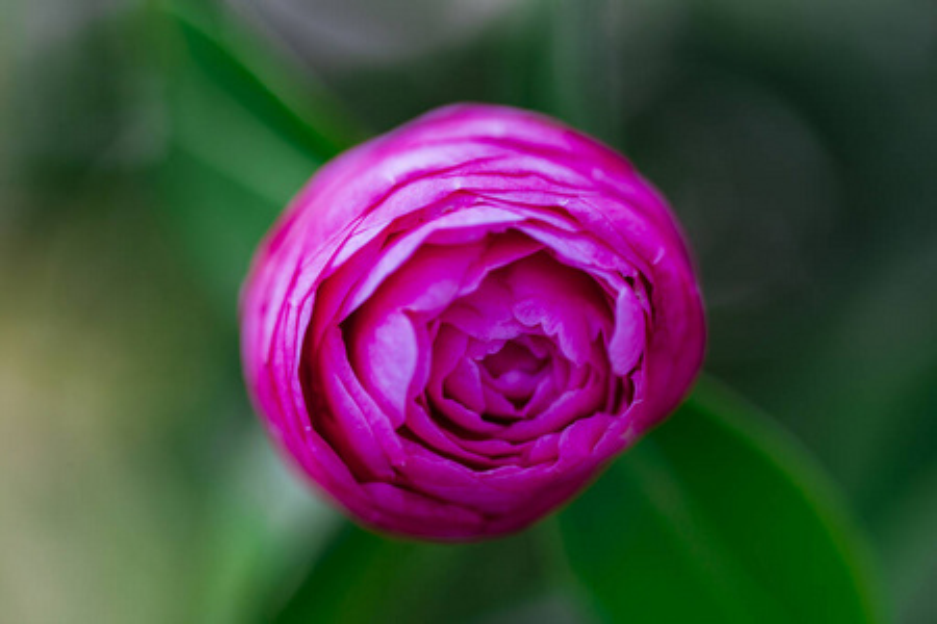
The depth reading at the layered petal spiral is 18.4 cm.
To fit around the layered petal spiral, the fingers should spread 4.7 cm.
